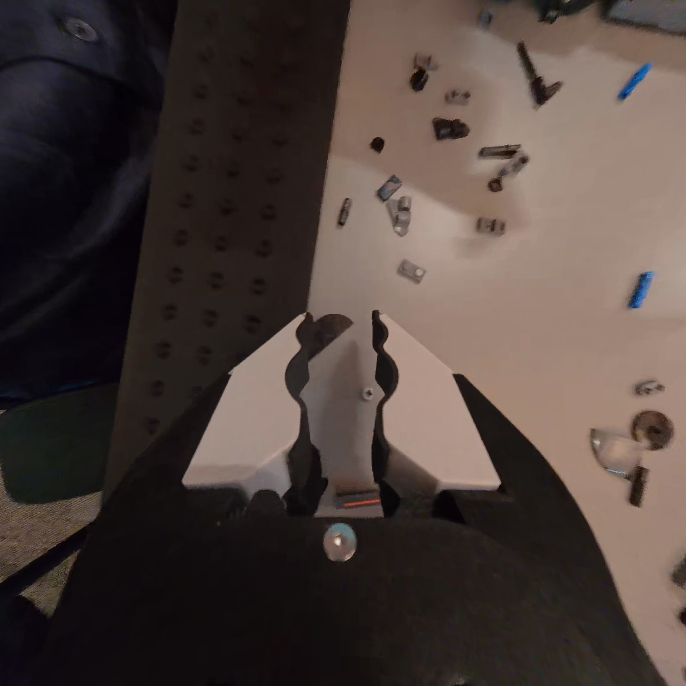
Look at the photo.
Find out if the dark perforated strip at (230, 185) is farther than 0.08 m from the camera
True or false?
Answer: true
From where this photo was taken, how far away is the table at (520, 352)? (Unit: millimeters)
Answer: 181 mm
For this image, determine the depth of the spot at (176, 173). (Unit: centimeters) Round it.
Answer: 16 cm
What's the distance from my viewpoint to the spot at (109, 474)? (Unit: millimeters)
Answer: 159 mm
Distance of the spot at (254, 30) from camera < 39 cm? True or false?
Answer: true
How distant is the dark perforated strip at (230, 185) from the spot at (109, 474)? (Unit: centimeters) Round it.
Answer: 17 cm
